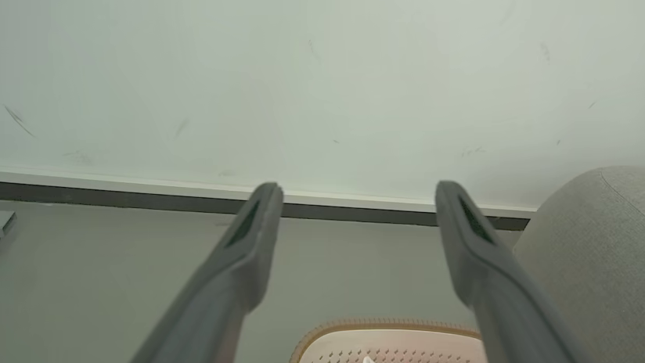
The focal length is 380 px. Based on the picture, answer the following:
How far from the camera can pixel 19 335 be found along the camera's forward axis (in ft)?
1.82

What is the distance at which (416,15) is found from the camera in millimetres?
612

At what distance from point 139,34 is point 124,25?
25 mm

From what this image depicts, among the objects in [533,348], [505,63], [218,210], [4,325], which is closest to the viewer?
[533,348]

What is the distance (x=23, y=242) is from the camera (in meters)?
0.68

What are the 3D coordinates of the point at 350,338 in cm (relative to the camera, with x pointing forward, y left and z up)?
(48.5, -3.6, -19.7)

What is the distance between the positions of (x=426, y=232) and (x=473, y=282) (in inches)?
32.50

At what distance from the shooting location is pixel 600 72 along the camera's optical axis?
69.7 centimetres

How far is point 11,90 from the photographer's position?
24.96 inches

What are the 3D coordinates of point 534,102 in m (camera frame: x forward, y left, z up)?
(0.726, -0.426, 0.160)

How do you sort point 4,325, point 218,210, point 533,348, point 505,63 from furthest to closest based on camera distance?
point 218,210 > point 505,63 > point 4,325 > point 533,348

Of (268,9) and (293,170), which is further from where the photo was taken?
(293,170)

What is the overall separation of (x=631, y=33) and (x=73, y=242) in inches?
43.12

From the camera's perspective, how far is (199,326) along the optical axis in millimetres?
68

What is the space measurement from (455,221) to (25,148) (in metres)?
0.83

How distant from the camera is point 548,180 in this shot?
2.797ft

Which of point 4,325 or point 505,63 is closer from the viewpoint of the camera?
point 4,325

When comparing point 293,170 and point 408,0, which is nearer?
point 408,0

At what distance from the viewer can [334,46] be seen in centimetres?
63.3

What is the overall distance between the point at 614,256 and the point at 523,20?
1.362 feet

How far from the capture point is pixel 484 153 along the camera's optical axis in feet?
2.60

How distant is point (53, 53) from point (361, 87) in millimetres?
500

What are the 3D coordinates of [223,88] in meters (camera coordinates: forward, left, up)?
(0.662, 0.169, 0.161)
